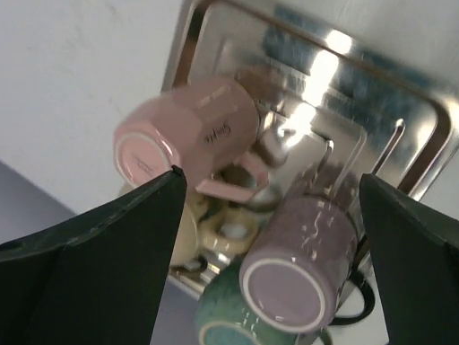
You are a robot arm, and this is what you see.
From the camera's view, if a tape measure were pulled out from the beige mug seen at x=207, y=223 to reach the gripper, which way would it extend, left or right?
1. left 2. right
2
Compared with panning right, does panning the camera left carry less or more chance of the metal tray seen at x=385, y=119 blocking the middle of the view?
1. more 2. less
2
